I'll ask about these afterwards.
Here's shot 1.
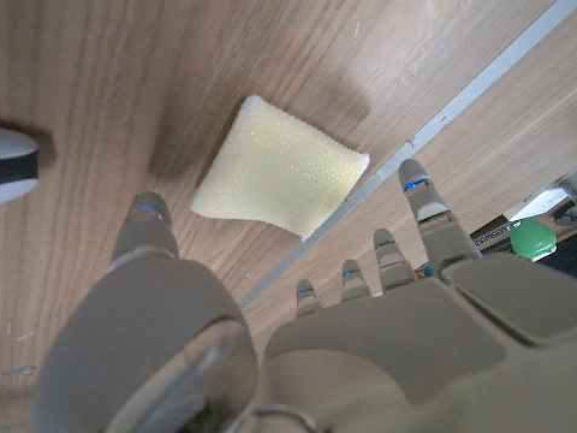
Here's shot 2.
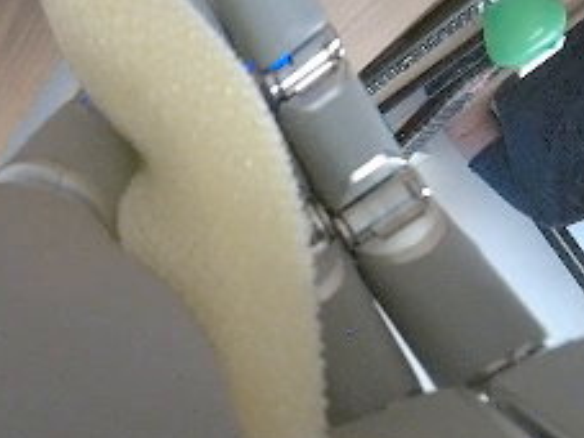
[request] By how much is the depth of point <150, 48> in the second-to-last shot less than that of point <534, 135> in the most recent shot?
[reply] 126.1cm
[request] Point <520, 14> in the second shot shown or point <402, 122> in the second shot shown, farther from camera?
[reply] Point <402, 122> in the second shot shown
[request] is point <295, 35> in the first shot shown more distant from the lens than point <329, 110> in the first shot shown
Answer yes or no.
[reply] No
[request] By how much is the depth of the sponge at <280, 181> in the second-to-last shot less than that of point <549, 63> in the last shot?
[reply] 115.7cm
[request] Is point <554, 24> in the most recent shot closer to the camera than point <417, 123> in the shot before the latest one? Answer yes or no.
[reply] No
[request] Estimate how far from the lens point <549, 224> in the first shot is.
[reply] 66.7cm
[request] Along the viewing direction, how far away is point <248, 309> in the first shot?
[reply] 36.0cm
